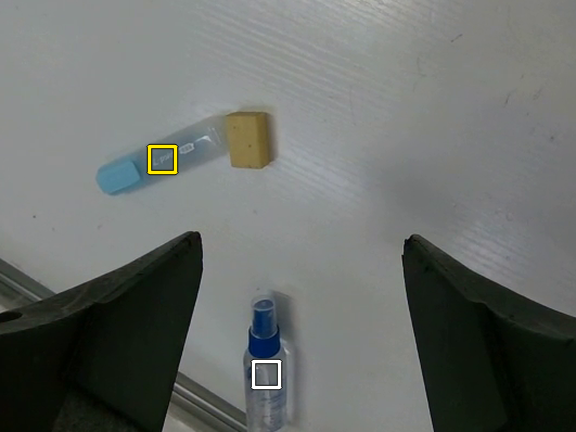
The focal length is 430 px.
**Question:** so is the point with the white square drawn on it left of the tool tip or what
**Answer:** yes

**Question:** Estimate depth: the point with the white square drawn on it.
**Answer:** Roughly 30.3 cm.

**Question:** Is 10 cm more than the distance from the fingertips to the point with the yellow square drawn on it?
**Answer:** no

